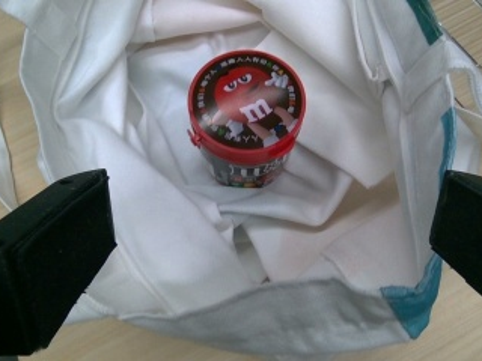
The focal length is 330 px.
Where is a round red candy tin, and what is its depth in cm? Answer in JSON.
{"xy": [247, 104], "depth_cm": 17.3}
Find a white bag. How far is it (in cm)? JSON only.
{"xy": [286, 268], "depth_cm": 20.2}
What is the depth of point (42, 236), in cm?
6.4
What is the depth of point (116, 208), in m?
0.181
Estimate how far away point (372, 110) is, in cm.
24.0
